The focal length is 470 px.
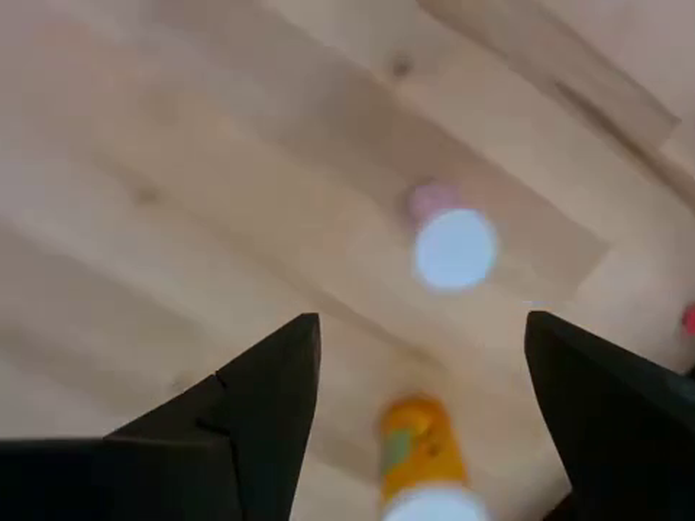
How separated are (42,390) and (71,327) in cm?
4.1

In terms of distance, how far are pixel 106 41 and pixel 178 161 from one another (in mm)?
53

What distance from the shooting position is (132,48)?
0.637 ft

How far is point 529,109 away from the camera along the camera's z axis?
186 millimetres

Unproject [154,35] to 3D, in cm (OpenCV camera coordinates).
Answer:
(-7.6, -9.0, 19.2)

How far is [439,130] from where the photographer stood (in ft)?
0.631

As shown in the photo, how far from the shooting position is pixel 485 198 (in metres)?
0.199

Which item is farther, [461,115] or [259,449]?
[461,115]

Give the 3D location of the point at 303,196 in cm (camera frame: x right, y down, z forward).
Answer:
(-1.9, -2.8, 20.6)

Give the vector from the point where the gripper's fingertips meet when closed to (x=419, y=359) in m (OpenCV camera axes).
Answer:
(0.014, 0.030, 0.119)

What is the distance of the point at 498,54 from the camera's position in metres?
0.181

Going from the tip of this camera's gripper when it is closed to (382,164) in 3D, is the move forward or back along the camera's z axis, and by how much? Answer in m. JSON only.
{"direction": "forward", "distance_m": 0.091}

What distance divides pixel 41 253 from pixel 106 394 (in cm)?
7.6

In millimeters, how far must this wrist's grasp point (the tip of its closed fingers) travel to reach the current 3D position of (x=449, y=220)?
46

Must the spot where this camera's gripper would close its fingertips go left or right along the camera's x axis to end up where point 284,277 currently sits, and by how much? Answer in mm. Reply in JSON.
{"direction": "left", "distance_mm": 50}

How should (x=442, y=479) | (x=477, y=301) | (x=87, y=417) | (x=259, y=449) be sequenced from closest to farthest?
(x=259, y=449) → (x=442, y=479) → (x=477, y=301) → (x=87, y=417)

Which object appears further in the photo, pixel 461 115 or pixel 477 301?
pixel 477 301

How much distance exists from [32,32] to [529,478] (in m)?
0.309

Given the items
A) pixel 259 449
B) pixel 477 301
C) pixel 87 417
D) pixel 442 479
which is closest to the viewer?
pixel 259 449

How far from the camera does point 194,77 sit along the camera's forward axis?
0.195m

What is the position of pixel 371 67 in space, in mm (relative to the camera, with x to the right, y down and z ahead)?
(10, -78, 187)

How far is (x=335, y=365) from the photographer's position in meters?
0.231

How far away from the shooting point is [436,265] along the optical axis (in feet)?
0.473

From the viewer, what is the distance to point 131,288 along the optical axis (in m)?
0.228

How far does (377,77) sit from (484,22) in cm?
4.7

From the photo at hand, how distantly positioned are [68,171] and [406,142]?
0.147 metres

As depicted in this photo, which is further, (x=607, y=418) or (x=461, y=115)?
(x=461, y=115)
